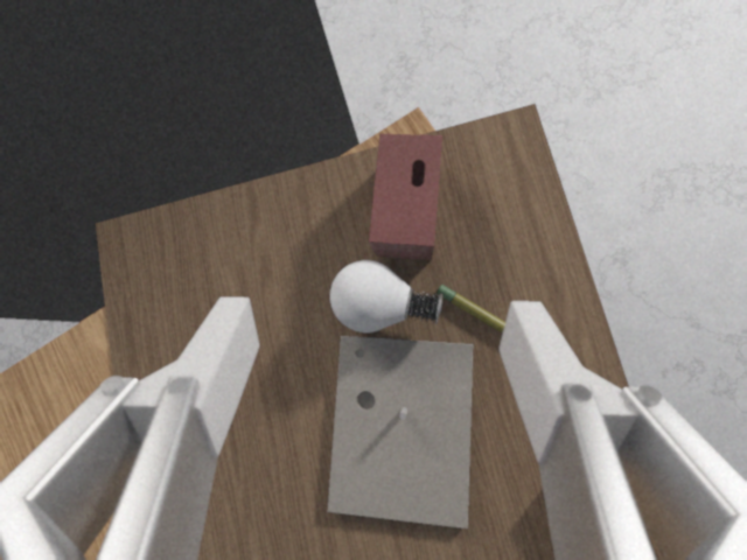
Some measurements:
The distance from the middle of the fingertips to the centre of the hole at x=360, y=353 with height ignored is 4.1 cm.
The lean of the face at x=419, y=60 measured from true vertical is 90 deg.
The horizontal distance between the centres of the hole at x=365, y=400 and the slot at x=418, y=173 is 18.2 cm.
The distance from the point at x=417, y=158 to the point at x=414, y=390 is 18.5 cm.
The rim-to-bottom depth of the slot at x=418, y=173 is 1.9 cm.
